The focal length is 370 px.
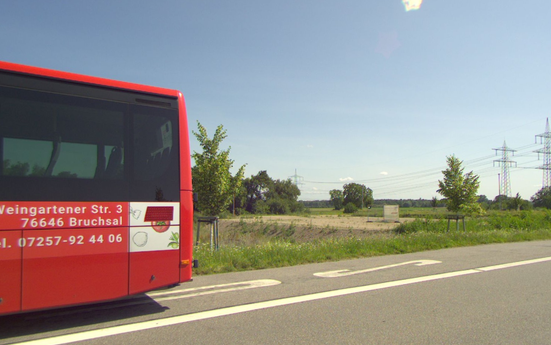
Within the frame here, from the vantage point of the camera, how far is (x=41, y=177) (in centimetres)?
411

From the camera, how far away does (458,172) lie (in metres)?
17.2

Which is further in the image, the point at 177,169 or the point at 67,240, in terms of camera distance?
the point at 177,169

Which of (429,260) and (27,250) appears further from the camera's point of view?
(429,260)

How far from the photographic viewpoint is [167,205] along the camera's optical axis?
486 centimetres

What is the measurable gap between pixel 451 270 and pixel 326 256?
3.42 metres

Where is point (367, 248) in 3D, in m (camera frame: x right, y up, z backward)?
(2.80, -2.24, -11.28)

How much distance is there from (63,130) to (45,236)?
8.89 feet

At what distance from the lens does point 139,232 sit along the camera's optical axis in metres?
4.59

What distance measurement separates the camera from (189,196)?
5.08 m

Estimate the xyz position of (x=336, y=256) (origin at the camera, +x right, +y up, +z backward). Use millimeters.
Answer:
(1648, -2194, -9968)

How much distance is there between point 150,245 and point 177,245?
0.36m

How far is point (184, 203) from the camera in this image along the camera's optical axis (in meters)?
4.97

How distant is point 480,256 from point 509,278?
285 centimetres

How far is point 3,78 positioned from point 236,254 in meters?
6.18

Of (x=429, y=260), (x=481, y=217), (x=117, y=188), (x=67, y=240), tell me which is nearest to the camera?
(x=67, y=240)

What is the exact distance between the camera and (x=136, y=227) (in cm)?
459

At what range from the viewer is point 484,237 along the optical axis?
49.0 ft

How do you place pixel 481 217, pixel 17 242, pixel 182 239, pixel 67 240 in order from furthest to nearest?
pixel 481 217 → pixel 182 239 → pixel 67 240 → pixel 17 242

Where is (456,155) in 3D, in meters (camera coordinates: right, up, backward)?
(8.58, 0.74, -17.91)

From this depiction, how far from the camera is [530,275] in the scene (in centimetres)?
722

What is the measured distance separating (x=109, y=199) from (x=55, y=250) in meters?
0.80
